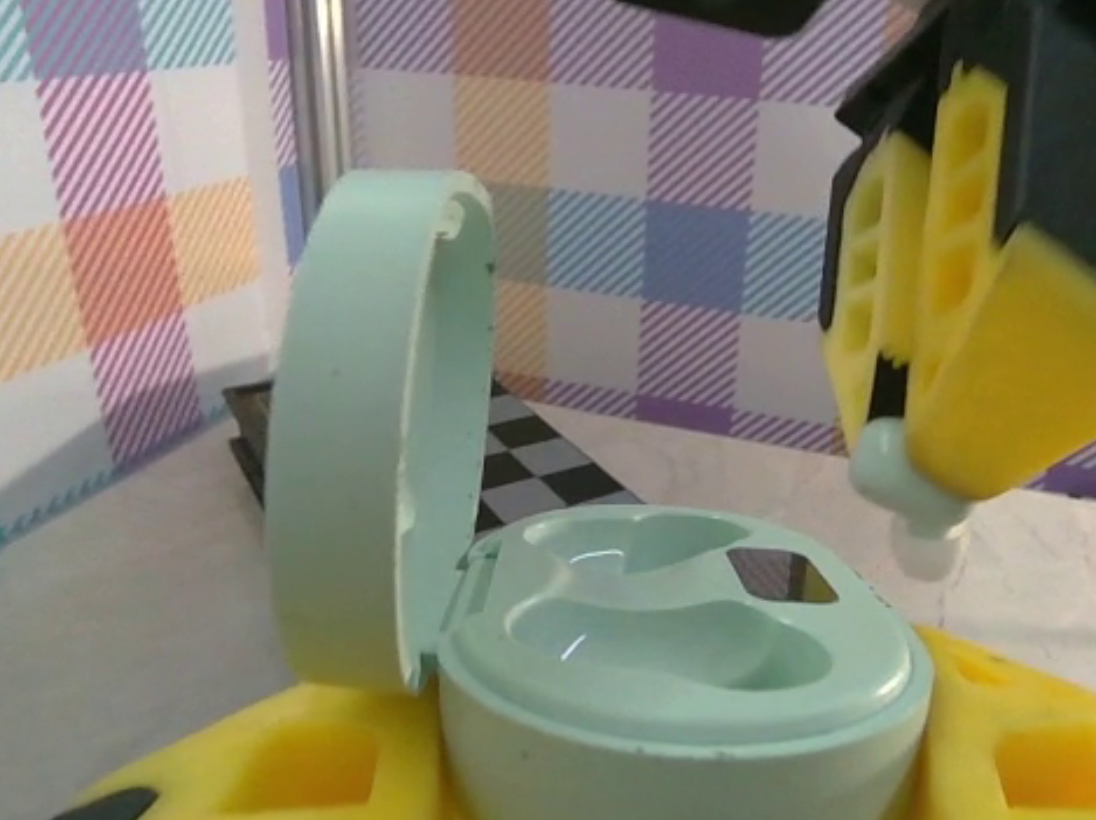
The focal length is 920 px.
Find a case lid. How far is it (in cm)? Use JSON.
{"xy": [386, 358], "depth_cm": 5.8}
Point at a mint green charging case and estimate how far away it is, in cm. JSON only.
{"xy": [667, 737], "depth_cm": 5.6}
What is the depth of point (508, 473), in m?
0.57
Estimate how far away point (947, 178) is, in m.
0.14
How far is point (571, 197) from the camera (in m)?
0.79
